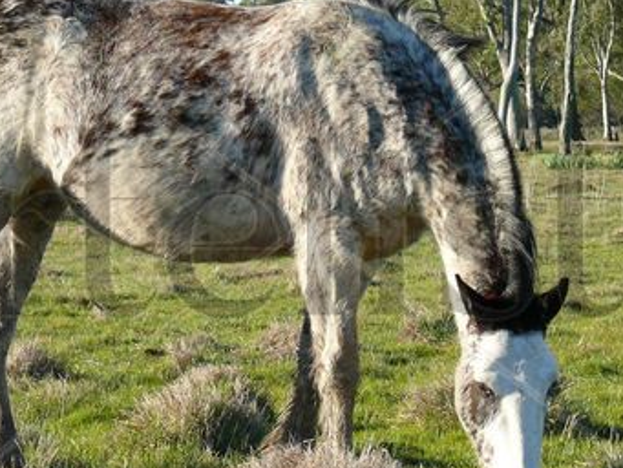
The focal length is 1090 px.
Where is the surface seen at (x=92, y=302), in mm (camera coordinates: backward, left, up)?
(-12067, 2437, -761)

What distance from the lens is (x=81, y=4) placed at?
20.4ft

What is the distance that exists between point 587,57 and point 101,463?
60.5 m

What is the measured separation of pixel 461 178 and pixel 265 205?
1051 millimetres

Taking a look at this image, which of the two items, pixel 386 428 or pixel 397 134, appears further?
pixel 386 428

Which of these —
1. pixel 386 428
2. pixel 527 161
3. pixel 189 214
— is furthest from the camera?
pixel 527 161

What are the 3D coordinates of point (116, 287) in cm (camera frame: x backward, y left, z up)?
(-1310, 236, -65)

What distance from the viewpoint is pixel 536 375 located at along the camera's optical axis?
16.1 feet

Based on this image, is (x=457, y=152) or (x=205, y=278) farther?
(x=205, y=278)

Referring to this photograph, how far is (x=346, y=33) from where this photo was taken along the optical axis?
5846mm

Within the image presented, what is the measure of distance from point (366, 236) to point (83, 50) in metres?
1.91

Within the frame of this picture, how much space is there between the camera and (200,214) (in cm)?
583

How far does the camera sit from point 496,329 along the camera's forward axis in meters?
5.04

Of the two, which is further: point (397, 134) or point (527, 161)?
point (527, 161)

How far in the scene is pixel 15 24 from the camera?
242 inches

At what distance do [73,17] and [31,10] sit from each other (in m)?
0.26

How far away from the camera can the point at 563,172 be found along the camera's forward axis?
2627 cm

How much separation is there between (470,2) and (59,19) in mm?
50126

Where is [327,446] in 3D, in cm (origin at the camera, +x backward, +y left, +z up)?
(-533, -8, -104)

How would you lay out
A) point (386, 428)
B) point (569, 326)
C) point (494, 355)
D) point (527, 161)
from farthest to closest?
point (527, 161) > point (569, 326) > point (386, 428) > point (494, 355)

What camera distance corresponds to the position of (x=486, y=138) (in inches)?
220

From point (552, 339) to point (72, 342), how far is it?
14.7 ft

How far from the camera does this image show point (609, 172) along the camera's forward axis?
26.8 m
